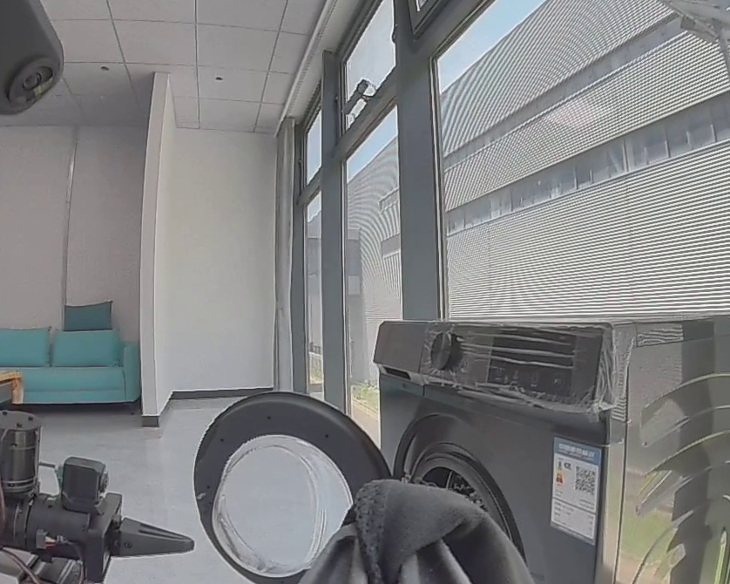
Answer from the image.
the spot at pixel (x=334, y=352) distance from viewpoint (m) ... 3.2
the spot at pixel (x=371, y=233) minus the spot at pixel (x=238, y=547) depth (m) ... 1.8
the spot at pixel (x=323, y=47) vs the spot at pixel (x=251, y=16) farther ... spot at pixel (x=323, y=47)
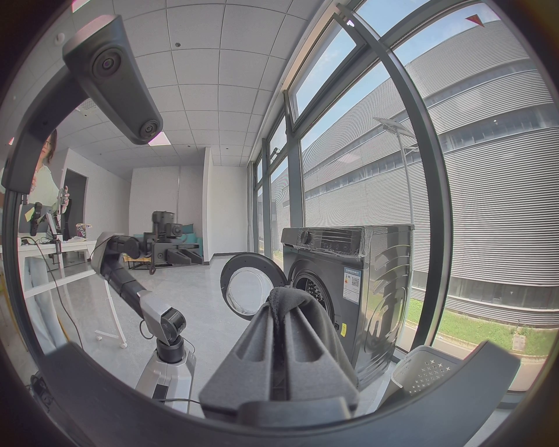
the spot at pixel (x=345, y=150) distance from viewpoint (m) ... 1.1
the spot at pixel (x=198, y=122) minus the spot at pixel (x=195, y=106) depth (m) ... 0.4
the spot at pixel (x=147, y=172) vs the spot at pixel (x=337, y=246) farther ... spot at pixel (x=147, y=172)
